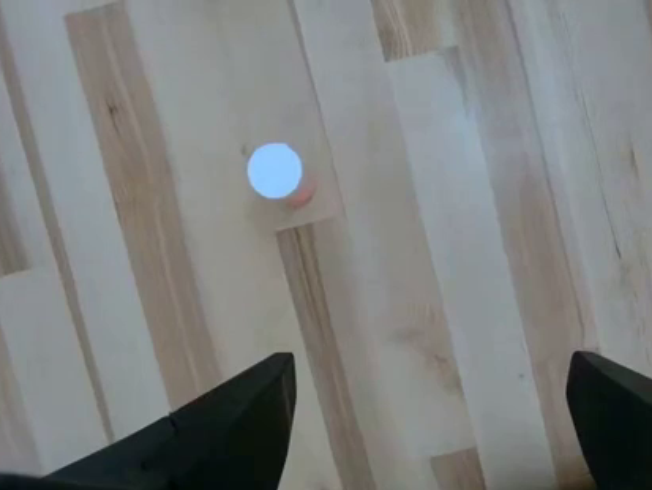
**Question:** For the pink bottle, what's the left/right correction for the gripper?
(A) left by 6.4 cm
(B) right by 6.4 cm
**Answer:** (A)

**Question:** How far forward is the pink bottle, measured from the fingertips along where the gripper points?
(A) 27.8 cm
(B) 15.2 cm
(C) 8.3 cm
**Answer:** (B)

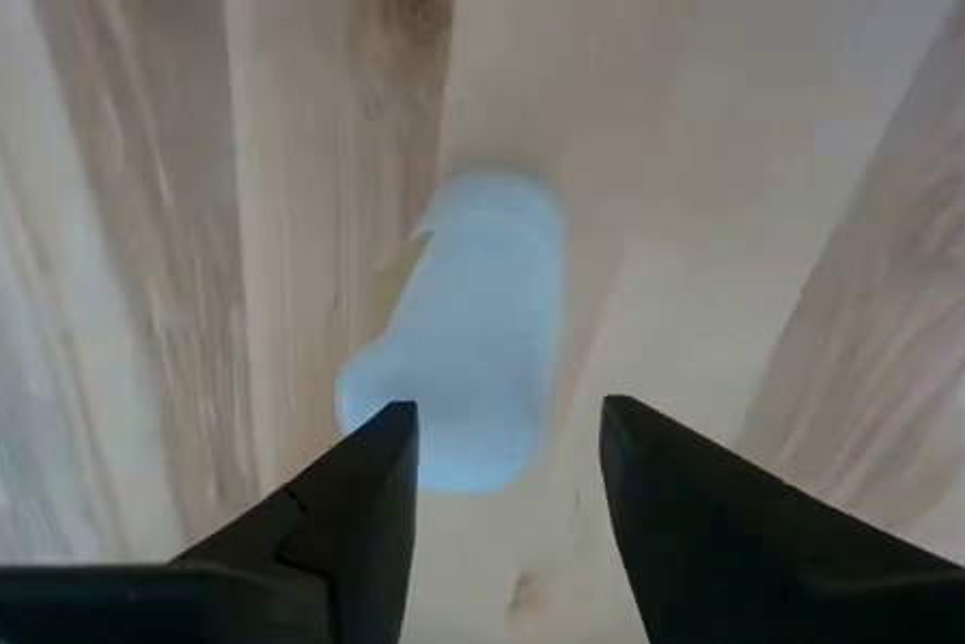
**Question:** For the small pale-blue bottle near (464, 334), what's the left/right correction for the gripper?
**Answer:** Left by 0.6 cm

**Question:** How far forward is the small pale-blue bottle near (464, 334), measured from the fingertips along where the gripper points?
**Answer:** 1.1 cm

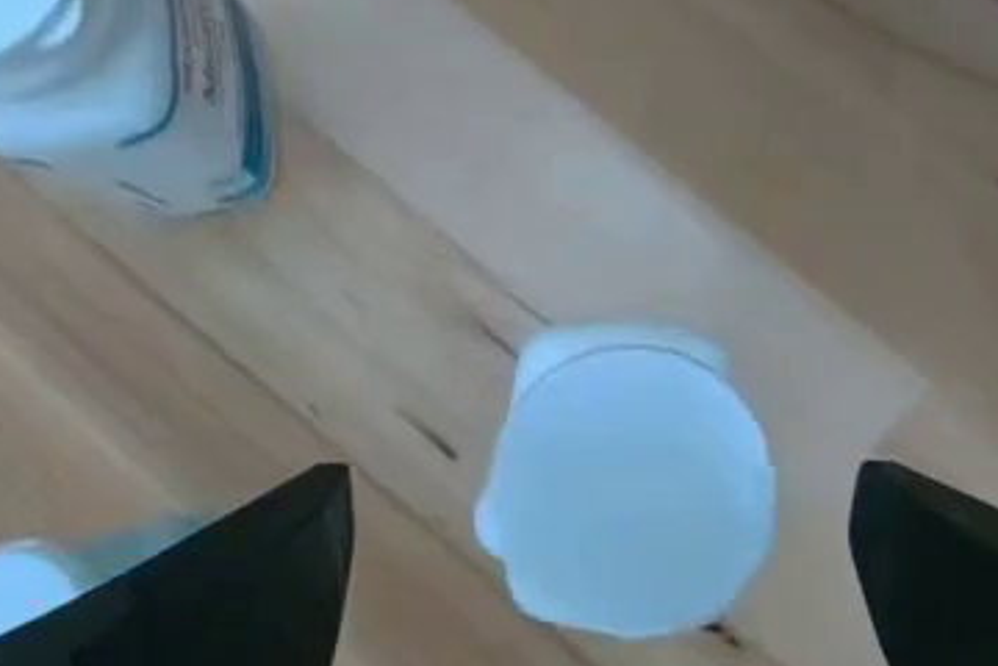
**Question:** For the white cap near (630, 478), what's the left/right correction for the gripper?
**Answer:** Right by 0.3 cm

**Question:** How far forward is the white cap near (630, 478), measured from the fingertips along where the gripper points?
**Answer:** 1.1 cm

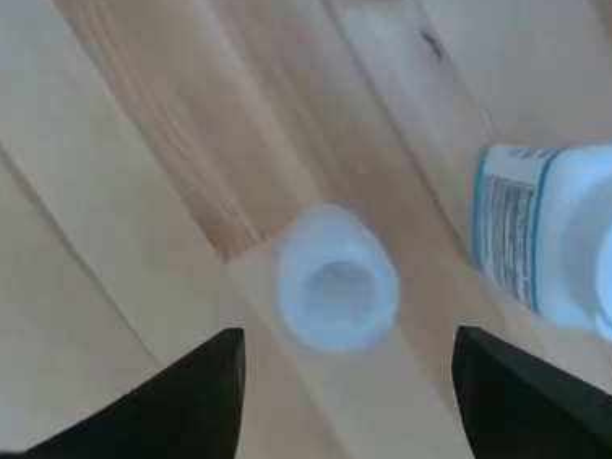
**Question:** For the small pale-blue translucent bottle near (335, 283), what's the left/right correction for the gripper?
**Answer:** Left by 0.3 cm

**Question:** How far forward is the small pale-blue translucent bottle near (335, 283), measured from the fingertips along where the gripper points?
(A) 10.0 cm
(B) 3.0 cm
(C) 5.4 cm
(D) 1.6 cm
**Answer:** (B)

